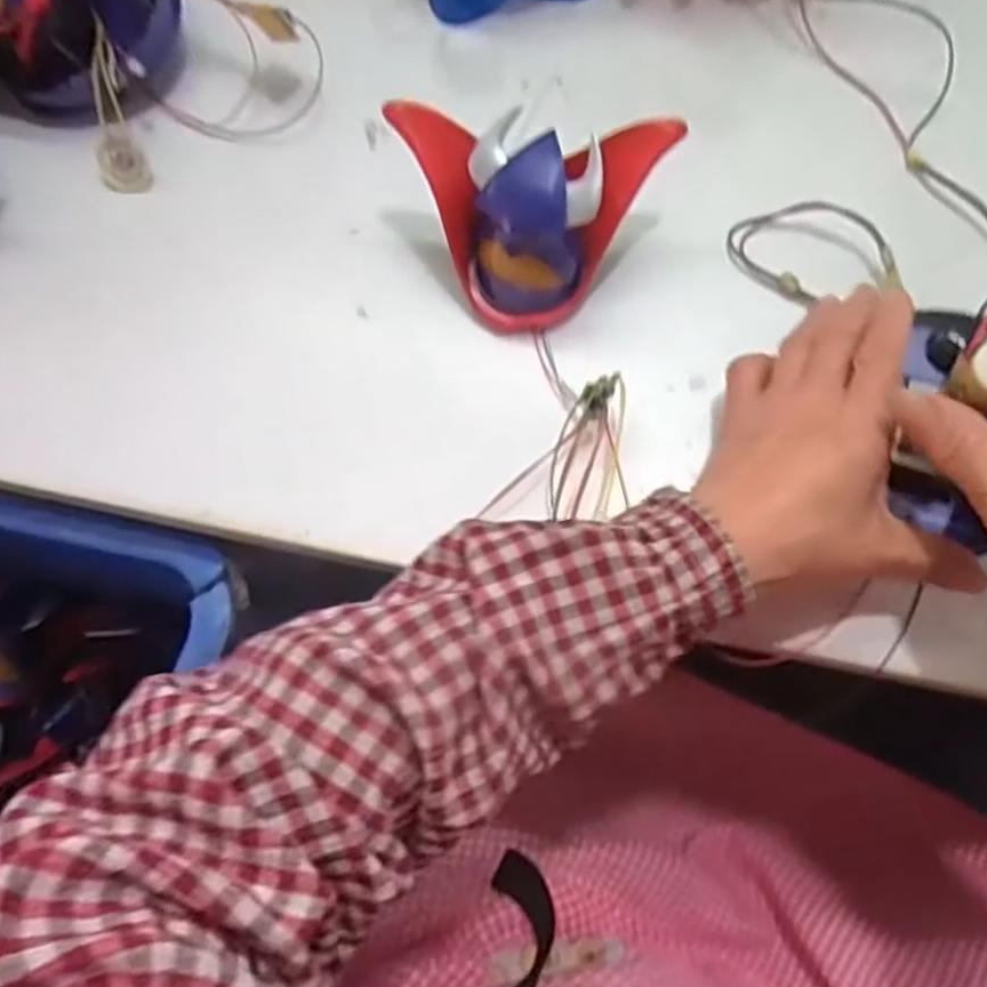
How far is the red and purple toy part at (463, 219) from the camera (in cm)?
40.7
